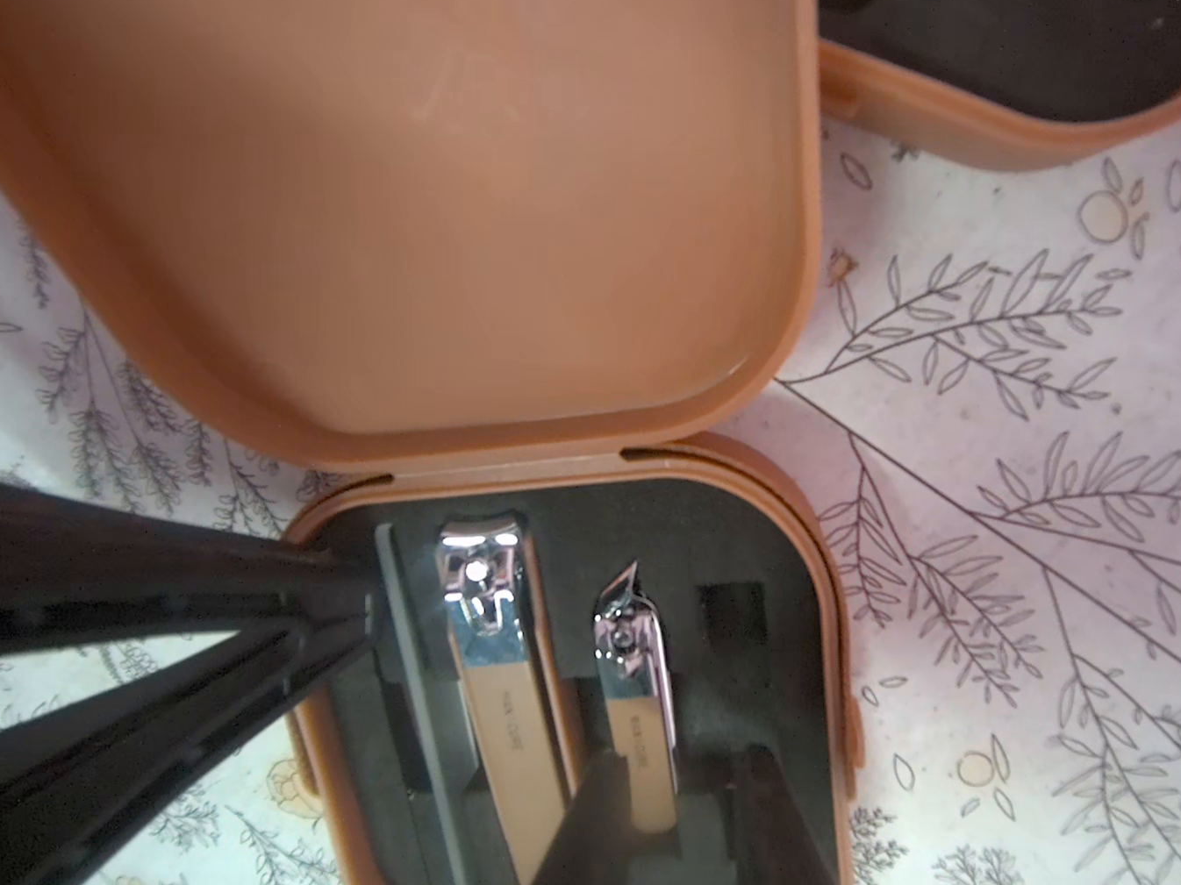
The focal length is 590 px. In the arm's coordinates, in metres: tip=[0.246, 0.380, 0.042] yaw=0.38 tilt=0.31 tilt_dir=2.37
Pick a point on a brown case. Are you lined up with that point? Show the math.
Brown case: at (416, 191)
Where the gripper would land: (694, 722)
Error right in the image ≈ -0.037 m
Error up in the image ≈ 0.086 m
Image right, in the arm's axes = (cos(yaw), sin(yaw)) = (cos(0.38), sin(0.38)) = (0.929, 0.371)
Image up, in the arm's axes = (-sin(yaw), cos(yaw)) = (-0.371, 0.929)
Move = error right × image right + error up × image up = -0.037 × (0.929, 0.371) + 0.086 × (-0.371, 0.929) = (-0.066, 0.066) m
Target = tip + move = (0.246, 0.380) + (-0.066, 0.066) = (0.180, 0.446) m
Length of the move = √((-0.066)² + 0.066²) = 0.093 m
Lined up (within 0.02 m)? 0.093 ≥ 0.02, so no
